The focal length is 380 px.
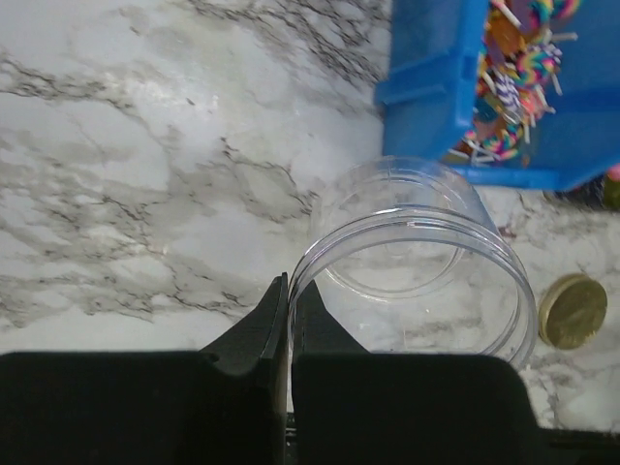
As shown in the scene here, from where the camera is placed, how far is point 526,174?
0.29 meters

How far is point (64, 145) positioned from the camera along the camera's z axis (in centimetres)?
25.1

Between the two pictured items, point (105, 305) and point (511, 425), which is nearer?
point (511, 425)

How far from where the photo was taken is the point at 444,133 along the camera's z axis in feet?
0.69

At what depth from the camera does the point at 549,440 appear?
0.45 metres

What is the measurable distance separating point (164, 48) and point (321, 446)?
0.28 meters

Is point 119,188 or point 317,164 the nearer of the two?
point 119,188

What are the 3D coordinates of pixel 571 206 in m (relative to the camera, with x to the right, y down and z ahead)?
(0.259, -0.031, 0.377)

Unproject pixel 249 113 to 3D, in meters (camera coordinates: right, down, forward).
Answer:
(-0.047, -0.090, 0.277)

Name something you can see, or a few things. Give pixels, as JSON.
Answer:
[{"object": "empty clear plastic jar", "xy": [417, 262]}]

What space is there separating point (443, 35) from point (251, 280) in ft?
0.70

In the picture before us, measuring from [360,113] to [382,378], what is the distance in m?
0.29

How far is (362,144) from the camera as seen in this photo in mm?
305

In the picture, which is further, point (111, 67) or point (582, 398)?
point (582, 398)

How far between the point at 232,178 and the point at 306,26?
123mm

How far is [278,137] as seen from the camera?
0.941 ft

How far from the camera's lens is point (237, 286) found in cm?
30.5

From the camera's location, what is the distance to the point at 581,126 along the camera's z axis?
278 millimetres
